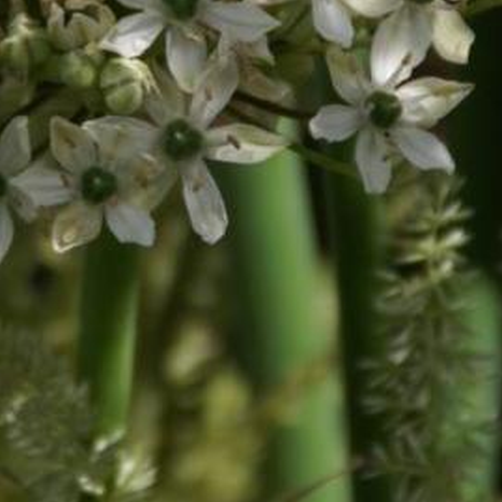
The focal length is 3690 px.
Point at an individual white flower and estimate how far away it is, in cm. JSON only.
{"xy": [198, 139], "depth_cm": 30.6}
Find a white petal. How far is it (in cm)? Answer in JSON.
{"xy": [204, 202], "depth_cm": 30.9}
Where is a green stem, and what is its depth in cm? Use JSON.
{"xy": [286, 338], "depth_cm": 42.6}
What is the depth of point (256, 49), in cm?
30.7
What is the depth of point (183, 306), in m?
0.469
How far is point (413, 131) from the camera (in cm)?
31.3
